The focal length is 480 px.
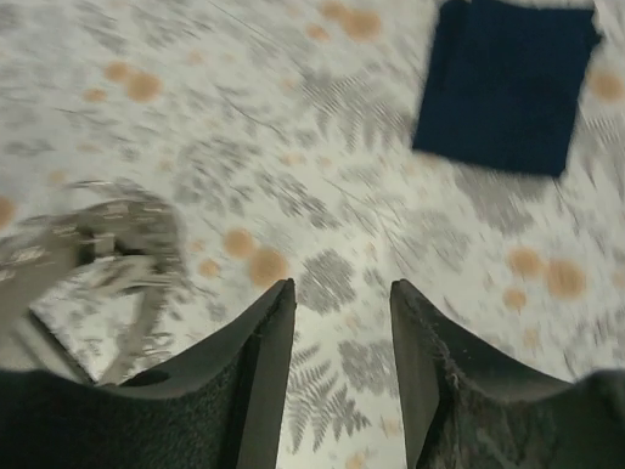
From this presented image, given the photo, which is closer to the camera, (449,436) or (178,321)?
(449,436)

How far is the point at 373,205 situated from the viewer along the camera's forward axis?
48.2 centimetres

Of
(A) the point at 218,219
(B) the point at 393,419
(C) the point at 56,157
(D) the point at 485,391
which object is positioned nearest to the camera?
(D) the point at 485,391

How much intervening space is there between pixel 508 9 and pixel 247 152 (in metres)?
0.332

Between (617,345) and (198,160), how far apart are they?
450mm

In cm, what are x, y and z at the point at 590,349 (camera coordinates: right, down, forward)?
(25.6, 10.6, 42.0)

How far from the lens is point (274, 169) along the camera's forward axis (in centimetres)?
50.3

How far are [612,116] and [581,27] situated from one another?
101 mm

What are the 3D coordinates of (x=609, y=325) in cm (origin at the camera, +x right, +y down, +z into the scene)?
(27.8, 8.5, 42.6)

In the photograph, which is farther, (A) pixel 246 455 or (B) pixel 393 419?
(B) pixel 393 419

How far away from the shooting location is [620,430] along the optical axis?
1.19 inches

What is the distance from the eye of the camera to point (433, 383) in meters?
0.076

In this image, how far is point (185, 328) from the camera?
0.455m

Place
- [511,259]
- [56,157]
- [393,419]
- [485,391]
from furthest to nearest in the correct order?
[56,157] → [511,259] → [393,419] → [485,391]

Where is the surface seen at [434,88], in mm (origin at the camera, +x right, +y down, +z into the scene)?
(133, -159, 507)

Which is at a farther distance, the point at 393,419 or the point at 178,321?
the point at 178,321

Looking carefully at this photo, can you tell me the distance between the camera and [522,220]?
1.526 feet

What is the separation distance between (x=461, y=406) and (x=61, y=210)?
52.5cm

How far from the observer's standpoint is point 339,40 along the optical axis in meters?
0.552

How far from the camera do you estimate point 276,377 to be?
112 mm

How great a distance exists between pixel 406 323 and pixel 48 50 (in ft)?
2.031

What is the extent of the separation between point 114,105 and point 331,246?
0.294m

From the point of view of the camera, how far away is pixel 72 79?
558 mm
